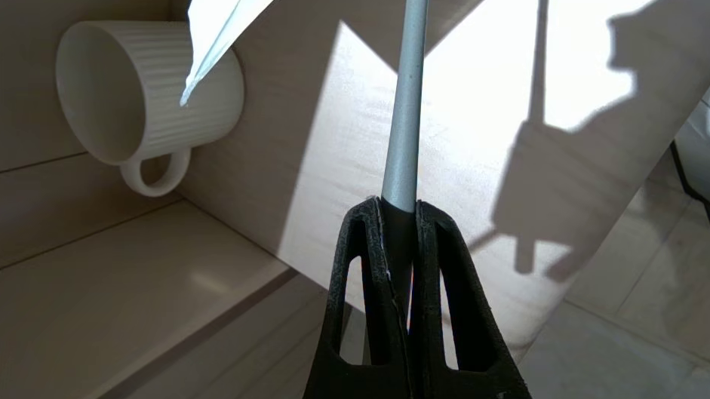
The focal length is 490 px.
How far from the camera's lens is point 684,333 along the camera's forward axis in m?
0.956

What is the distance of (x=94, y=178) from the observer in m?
0.386

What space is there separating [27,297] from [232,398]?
732mm

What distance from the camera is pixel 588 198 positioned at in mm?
283

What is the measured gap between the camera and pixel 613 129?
266 millimetres

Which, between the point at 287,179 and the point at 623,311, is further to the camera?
the point at 623,311

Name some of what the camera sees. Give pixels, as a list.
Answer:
- ribbed white cup (142, 90)
- slim toothbrush (409, 90)

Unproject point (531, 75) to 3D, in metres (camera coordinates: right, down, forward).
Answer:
(0.099, -0.070, 0.281)

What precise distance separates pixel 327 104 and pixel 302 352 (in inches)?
40.02

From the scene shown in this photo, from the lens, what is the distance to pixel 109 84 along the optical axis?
346 millimetres

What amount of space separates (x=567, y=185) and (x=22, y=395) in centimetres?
32.2

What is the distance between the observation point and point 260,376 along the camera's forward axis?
1.050 meters

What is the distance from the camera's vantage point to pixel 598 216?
286mm

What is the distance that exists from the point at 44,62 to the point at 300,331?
935 mm

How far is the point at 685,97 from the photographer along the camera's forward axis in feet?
0.827

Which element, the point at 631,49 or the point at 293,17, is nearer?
the point at 631,49

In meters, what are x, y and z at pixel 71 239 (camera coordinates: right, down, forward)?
(-0.212, 0.030, 0.362)

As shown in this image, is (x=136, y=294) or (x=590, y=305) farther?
(x=590, y=305)
